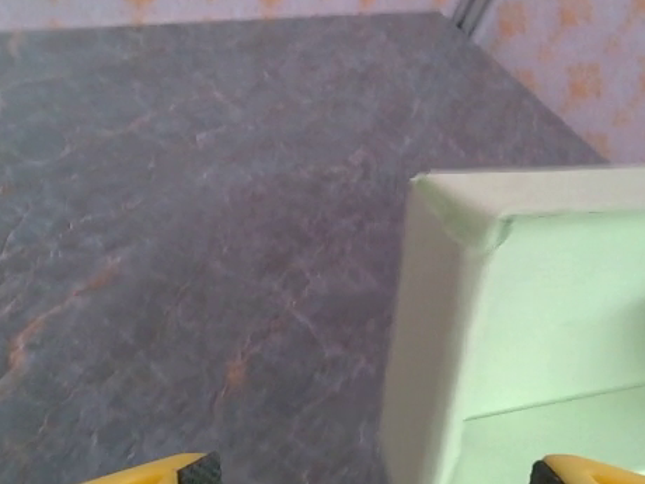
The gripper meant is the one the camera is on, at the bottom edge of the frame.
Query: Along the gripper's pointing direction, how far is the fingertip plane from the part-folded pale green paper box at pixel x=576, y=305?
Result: 0.103 metres
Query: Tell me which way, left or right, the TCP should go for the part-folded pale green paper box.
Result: right
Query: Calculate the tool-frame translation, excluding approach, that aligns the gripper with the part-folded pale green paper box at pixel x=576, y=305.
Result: 0.071 metres right; 0.023 metres down
